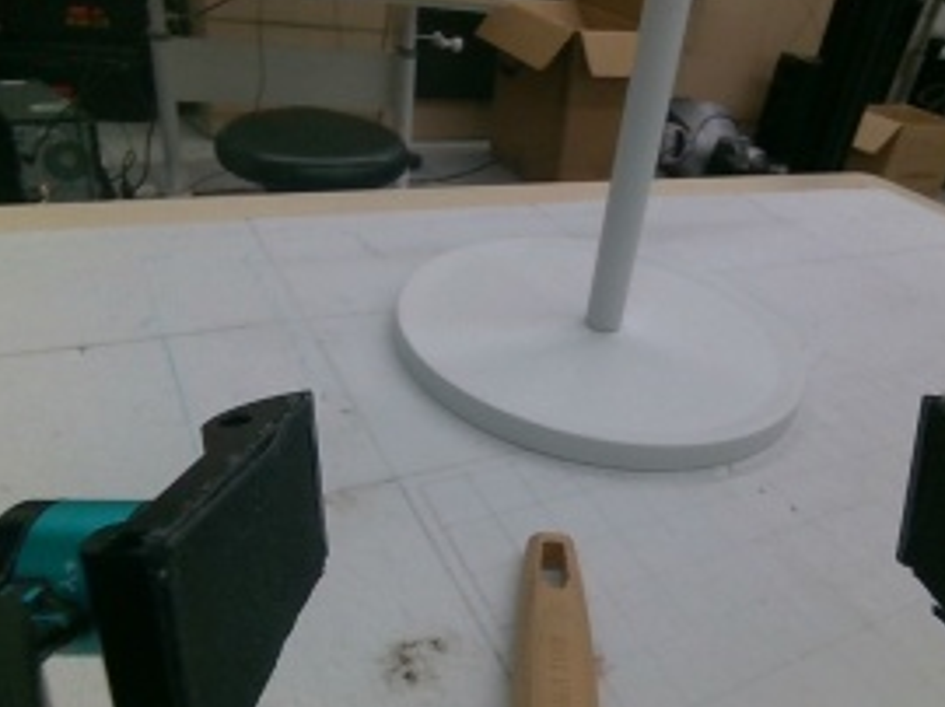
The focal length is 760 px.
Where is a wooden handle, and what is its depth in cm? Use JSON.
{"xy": [554, 680], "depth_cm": 20.7}
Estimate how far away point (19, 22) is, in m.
2.390
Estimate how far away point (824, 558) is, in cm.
28.8
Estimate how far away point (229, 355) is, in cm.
34.5
